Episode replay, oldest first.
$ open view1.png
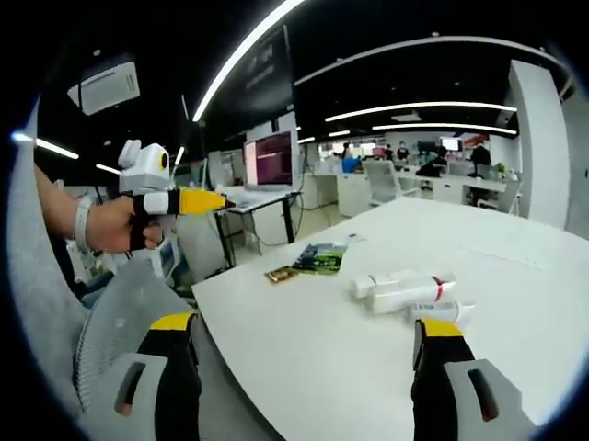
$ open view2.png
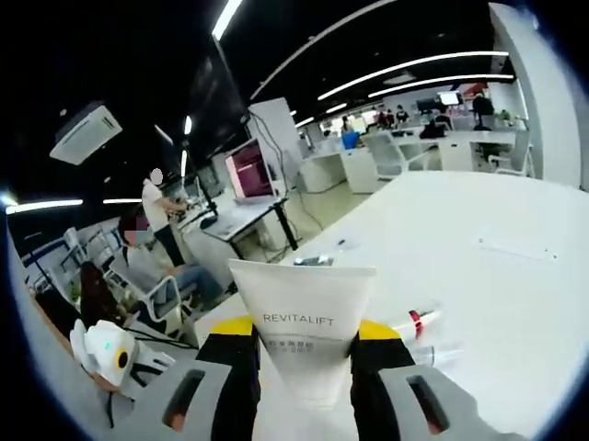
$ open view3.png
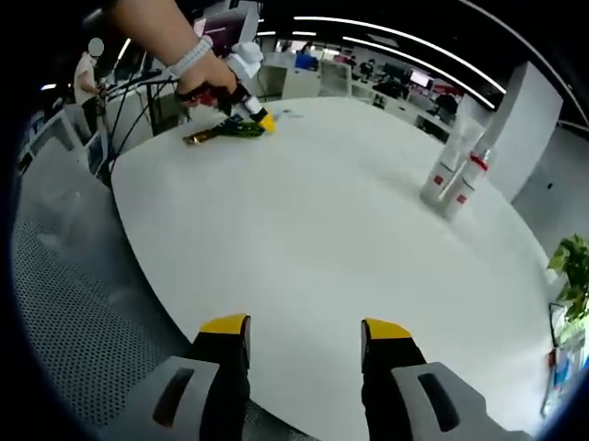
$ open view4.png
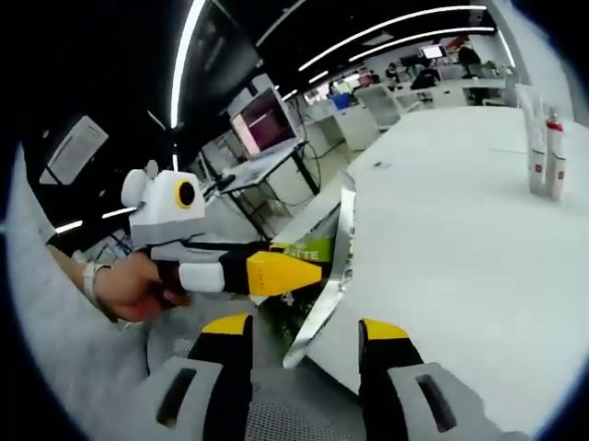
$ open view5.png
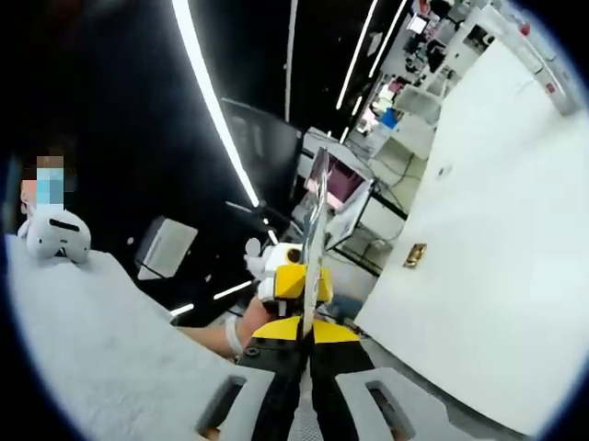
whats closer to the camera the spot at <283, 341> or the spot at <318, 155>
The spot at <283, 341>
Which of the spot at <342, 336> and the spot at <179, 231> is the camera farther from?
The spot at <179, 231>
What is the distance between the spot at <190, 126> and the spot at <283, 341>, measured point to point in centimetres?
About 266.1 centimeters
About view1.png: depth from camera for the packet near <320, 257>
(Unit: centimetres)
About 47.6 centimeters
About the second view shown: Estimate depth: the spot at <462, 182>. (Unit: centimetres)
About 60.3 centimeters
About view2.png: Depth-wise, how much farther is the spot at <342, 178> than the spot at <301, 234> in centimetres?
About 148.9 centimeters
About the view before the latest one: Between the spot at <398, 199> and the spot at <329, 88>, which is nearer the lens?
The spot at <398, 199>
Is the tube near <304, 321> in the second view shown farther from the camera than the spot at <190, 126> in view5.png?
No
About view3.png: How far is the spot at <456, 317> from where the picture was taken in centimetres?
About 17.0 centimeters
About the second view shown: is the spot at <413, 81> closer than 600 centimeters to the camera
Yes
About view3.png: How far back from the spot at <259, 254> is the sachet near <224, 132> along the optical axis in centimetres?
About 14.4 centimeters
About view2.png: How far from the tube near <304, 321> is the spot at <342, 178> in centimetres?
About 403.4 centimeters
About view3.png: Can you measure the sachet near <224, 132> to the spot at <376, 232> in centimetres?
About 33.1 centimeters
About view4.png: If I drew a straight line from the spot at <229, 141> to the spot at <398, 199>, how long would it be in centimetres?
About 521.7 centimeters
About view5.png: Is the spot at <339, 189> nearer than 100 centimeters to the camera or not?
Yes
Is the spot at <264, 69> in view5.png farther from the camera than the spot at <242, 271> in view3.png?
Yes
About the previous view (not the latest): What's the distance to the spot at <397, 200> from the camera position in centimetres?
About 34.5 centimeters
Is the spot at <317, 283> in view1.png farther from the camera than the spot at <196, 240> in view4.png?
Yes
